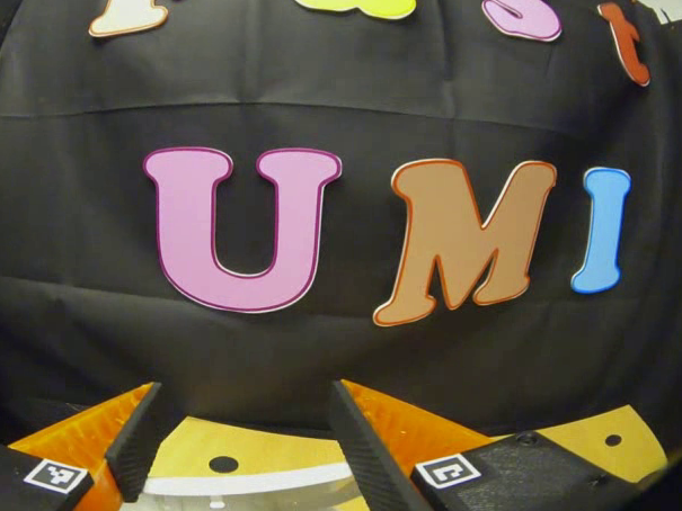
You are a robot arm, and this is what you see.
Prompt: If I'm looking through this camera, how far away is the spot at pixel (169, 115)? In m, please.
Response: Around 0.488 m.

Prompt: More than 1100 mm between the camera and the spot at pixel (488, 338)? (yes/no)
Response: No.

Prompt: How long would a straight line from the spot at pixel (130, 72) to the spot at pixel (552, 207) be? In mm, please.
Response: Around 797 mm.

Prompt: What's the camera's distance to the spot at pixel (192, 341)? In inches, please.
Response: Around 22.9 in.

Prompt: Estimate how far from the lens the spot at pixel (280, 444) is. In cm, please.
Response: Around 63.2 cm.

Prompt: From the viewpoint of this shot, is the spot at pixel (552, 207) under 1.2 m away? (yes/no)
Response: Yes.

